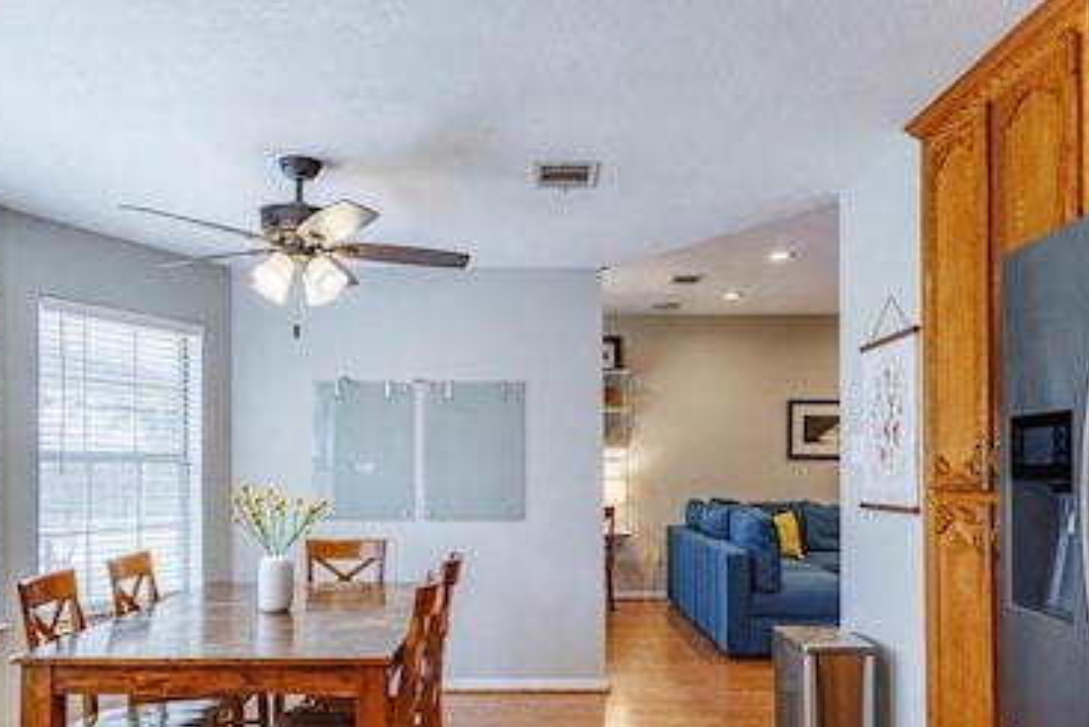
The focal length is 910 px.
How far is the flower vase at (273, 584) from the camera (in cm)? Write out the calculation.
Edges: (275, 554), (275, 614)
Actual span ≈ 21.4 cm
Apparent span = 614 − 554 = 60 px
Distance = focal length × actual span / apparent span = 910 × 21.4 / 60 = 324.6 cm
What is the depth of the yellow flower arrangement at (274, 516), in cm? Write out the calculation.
Edges: (230, 507), (329, 507)
Actual span ≈ 36.2 cm
Apparent span = 329 − 230 = 99 px
Distance = focal length × actual span / apparent span = 910 × 36.2 / 99 = 332.7 cm
